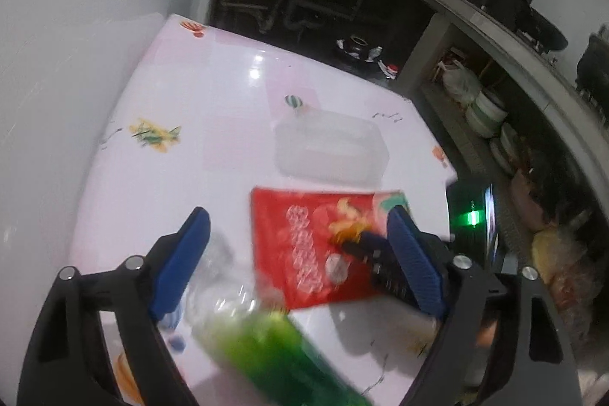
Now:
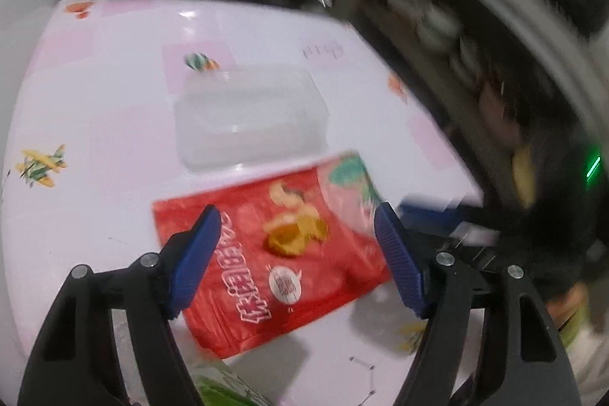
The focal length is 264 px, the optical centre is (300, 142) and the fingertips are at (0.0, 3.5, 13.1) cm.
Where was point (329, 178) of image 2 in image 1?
[380, 204]
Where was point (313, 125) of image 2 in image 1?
[376, 166]
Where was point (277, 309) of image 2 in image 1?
[328, 284]
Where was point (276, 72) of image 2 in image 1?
[351, 123]
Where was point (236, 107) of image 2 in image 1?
[322, 140]
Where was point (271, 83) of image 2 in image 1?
[348, 130]
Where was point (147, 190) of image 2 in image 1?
[247, 178]
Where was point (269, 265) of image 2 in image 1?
[328, 252]
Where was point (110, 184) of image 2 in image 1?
[220, 166]
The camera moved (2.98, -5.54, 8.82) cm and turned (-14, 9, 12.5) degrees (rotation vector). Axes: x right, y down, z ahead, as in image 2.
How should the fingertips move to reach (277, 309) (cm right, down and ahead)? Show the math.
In image 1: (328, 284)
Lens distortion: too large to triangulate
Estimated depth ≈ 17.7 cm
Right of the camera ≈ -1.8 cm
Down from the camera ≈ 13.2 cm
From the fingertips = (right, down, depth) - fingertips = (-1.8, 13.2, 17.7) - (0.0, 3.5, 13.1) = (-1.8, 9.7, 4.6) cm
If I closed now, would that point be between the fingertips? no
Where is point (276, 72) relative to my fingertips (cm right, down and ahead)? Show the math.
In image 1: (351, 123)
Lens distortion: too large to triangulate
Estimated depth ≈ 33.1 cm
Right of the camera ≈ -3.1 cm
Down from the camera ≈ -9.0 cm
From the fingertips = (right, down, depth) - fingertips = (-3.1, -9.0, 33.1) - (0.0, 3.5, 13.1) = (-3.1, -12.5, 20.0) cm
If I closed now, would that point be between the fingertips? no
